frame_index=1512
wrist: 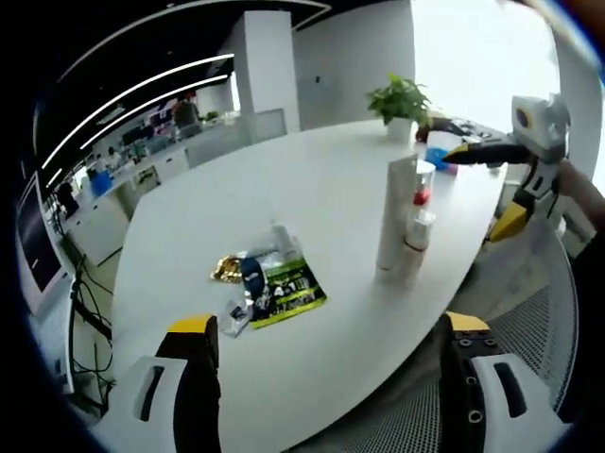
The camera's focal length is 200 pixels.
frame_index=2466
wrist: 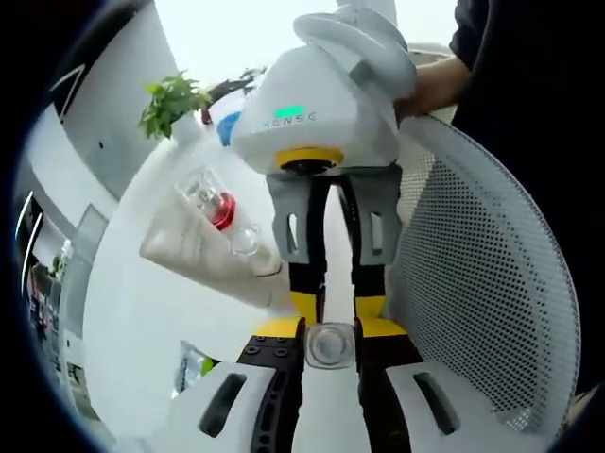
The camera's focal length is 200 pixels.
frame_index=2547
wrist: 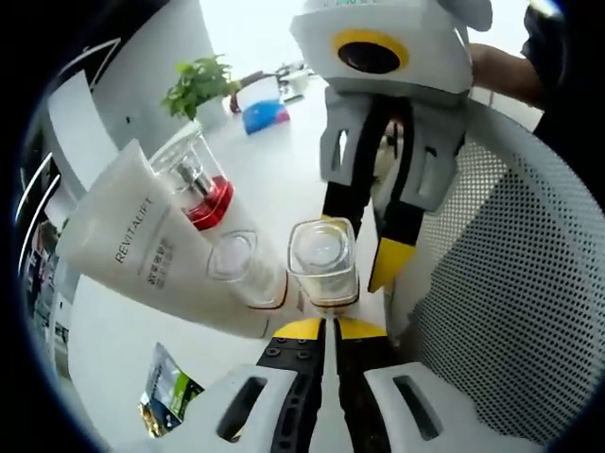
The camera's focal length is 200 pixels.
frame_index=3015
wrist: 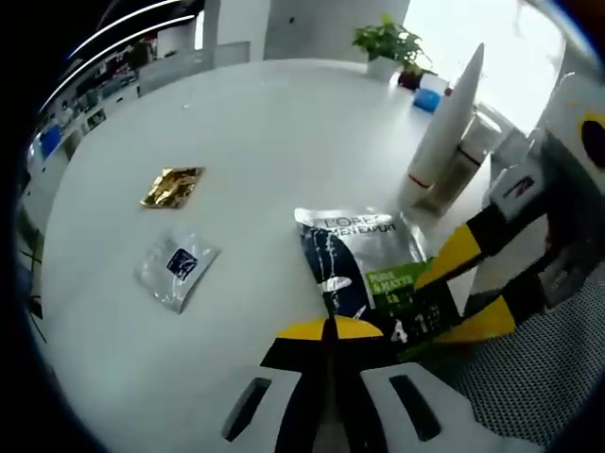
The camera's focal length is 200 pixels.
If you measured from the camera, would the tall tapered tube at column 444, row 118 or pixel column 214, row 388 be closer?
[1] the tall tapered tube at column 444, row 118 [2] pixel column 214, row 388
[2]
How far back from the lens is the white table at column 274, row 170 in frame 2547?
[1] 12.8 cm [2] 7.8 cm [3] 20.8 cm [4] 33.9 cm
[4]
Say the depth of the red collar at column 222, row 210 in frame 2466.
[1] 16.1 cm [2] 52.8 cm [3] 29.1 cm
[1]
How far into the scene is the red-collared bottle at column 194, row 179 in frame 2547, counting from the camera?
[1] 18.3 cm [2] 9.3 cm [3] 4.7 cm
[2]
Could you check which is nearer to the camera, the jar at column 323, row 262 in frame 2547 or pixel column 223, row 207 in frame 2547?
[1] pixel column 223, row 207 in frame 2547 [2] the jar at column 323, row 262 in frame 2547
[2]
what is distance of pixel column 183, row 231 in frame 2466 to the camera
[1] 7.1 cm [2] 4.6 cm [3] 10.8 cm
[3]
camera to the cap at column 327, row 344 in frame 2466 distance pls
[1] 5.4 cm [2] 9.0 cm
[2]
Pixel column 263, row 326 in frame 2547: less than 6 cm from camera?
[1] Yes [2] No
[2]
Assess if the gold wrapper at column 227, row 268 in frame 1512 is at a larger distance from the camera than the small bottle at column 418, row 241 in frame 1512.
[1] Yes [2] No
[1]
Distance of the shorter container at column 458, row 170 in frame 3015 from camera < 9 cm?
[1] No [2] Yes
[1]
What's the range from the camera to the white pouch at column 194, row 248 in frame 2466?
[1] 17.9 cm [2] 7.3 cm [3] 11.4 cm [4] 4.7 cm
[3]
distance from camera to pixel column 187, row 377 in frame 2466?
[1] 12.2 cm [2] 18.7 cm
[2]
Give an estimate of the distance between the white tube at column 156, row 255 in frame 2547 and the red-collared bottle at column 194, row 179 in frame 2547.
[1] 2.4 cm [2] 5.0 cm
[2]
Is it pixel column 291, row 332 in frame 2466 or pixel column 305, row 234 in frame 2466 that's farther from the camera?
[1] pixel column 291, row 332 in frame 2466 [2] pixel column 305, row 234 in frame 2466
[2]
